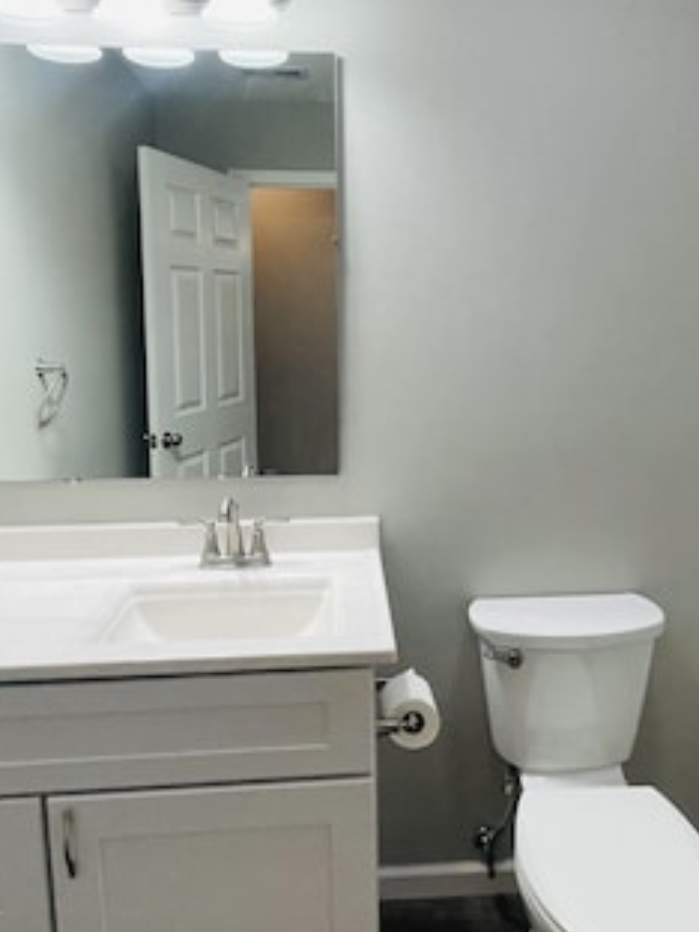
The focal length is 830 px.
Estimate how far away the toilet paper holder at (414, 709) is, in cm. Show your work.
Edges: (409, 668), (410, 751)
Physical span ≈ 14.8 cm
Span in the image = sqrt((410 - 409)^2 + (751 - 668)^2) = 83 px
Distance from the camera = focal length * physical span / span in the image = 830 * 14.8 / 83 = 148.0 cm
